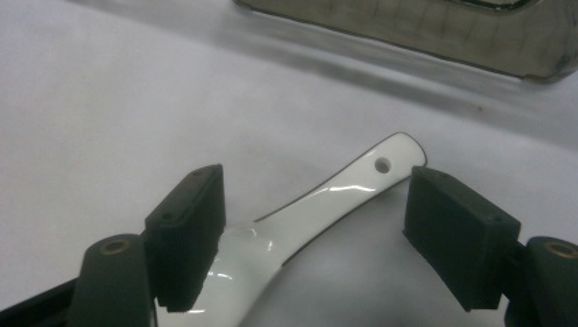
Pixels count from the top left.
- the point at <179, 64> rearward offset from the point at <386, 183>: 23 mm
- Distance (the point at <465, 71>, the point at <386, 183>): 59 mm
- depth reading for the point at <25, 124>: 142 mm
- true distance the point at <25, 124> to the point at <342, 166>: 152 mm
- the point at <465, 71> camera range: 124 mm
